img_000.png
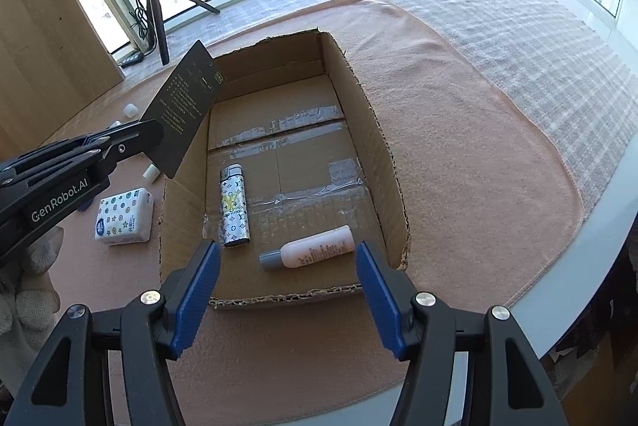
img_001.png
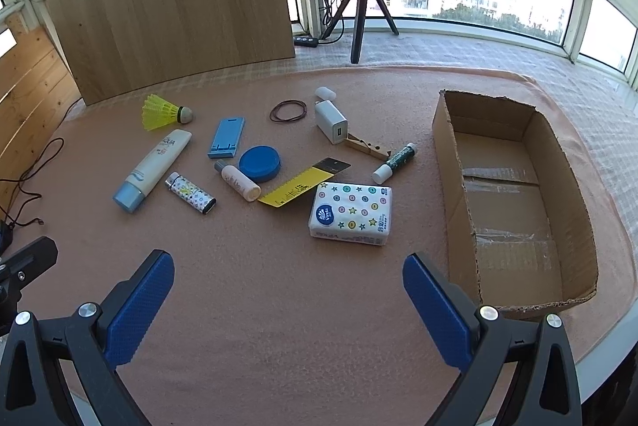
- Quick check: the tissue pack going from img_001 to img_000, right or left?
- left
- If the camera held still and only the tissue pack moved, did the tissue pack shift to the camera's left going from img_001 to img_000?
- yes
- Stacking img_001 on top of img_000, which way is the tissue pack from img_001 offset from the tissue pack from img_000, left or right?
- right
